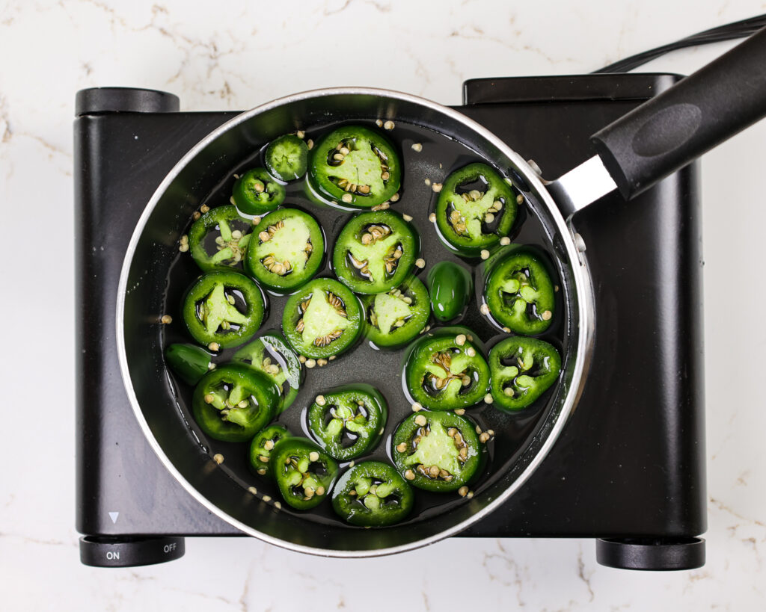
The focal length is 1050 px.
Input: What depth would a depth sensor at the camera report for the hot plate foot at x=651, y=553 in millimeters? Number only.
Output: 407
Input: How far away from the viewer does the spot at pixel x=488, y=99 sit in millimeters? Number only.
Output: 415
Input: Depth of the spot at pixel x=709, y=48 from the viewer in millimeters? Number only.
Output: 474
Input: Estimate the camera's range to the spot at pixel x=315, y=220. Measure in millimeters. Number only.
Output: 431
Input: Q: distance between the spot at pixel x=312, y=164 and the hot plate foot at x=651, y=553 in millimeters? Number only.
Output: 204
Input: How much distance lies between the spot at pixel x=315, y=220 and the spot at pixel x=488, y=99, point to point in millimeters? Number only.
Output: 85
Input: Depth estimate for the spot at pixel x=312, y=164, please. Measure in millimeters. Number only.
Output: 428
